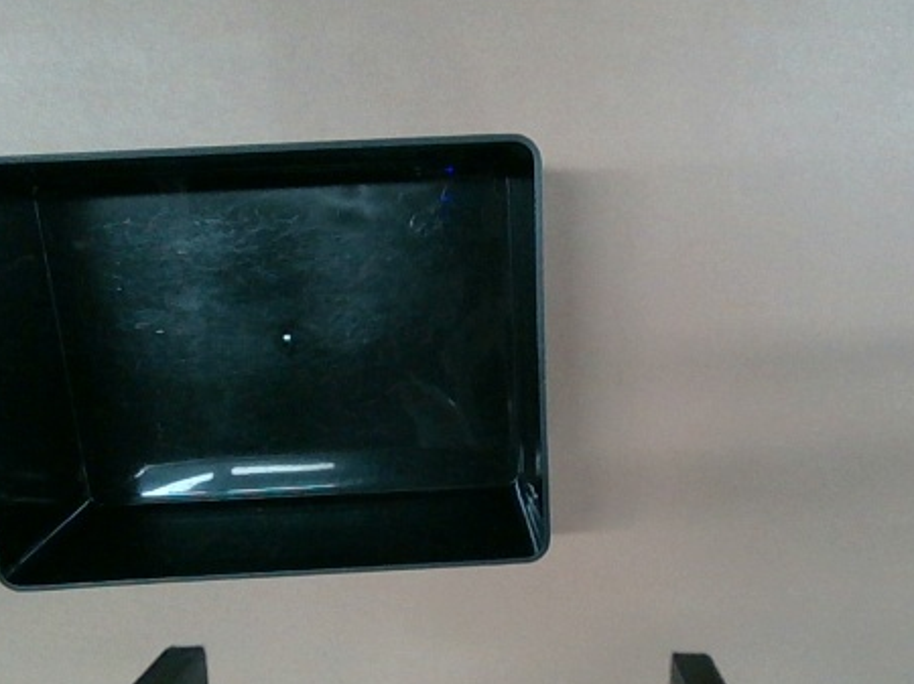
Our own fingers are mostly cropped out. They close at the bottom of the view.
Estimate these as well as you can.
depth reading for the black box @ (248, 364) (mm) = 530
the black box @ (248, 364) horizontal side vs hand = left
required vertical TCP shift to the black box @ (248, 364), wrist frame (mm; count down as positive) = -32
